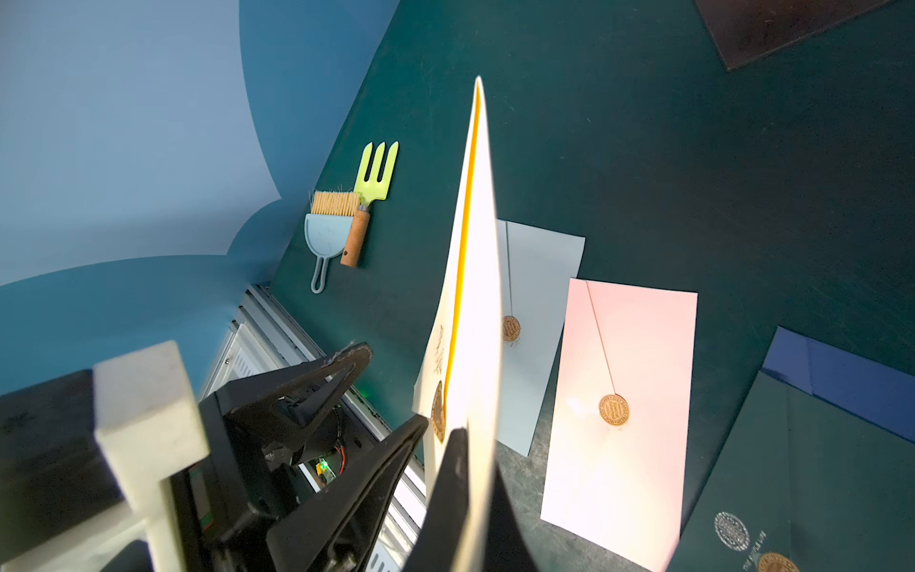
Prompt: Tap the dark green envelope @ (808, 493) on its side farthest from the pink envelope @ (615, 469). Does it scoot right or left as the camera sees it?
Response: left

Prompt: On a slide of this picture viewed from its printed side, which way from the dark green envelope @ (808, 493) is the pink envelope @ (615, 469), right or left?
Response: left

